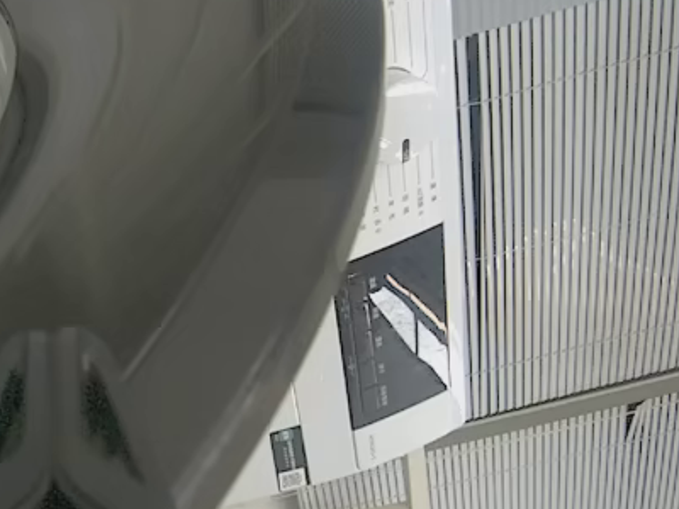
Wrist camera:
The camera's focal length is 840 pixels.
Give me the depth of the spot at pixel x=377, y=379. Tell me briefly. It's roughly 64.2 centimeters from the lens.
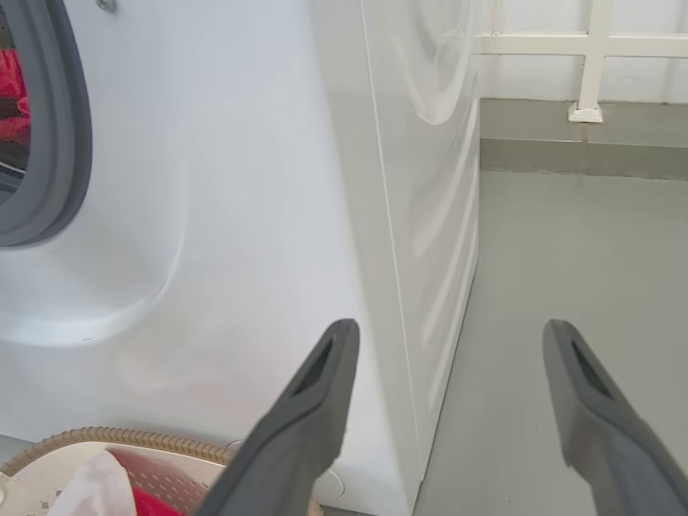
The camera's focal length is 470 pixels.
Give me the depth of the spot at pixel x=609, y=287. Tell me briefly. It's roughly 62.9 centimeters from the lens.
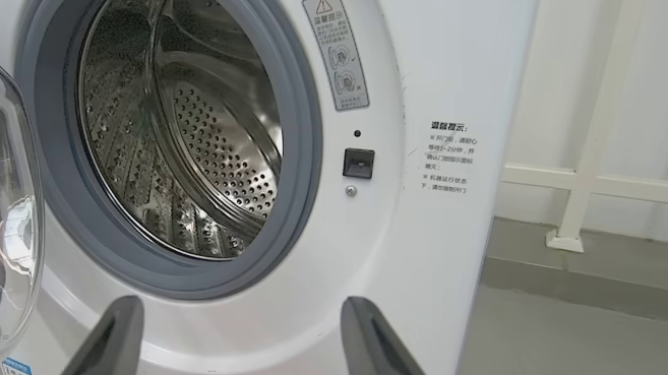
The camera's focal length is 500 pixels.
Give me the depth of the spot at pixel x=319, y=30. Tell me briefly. It's roughly 36.7 centimeters from the lens.
